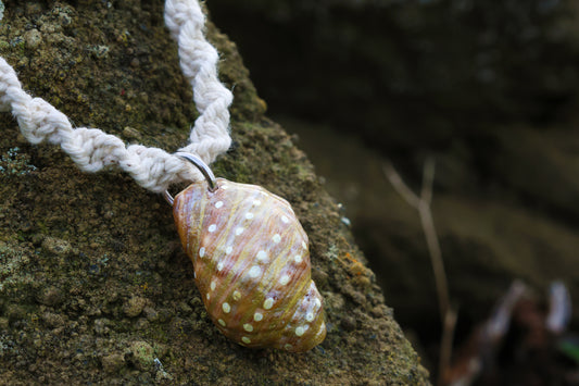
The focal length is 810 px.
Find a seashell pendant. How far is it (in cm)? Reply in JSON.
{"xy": [251, 264], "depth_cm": 11.8}
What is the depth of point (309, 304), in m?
0.121
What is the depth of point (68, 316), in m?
0.120
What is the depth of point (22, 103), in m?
0.120
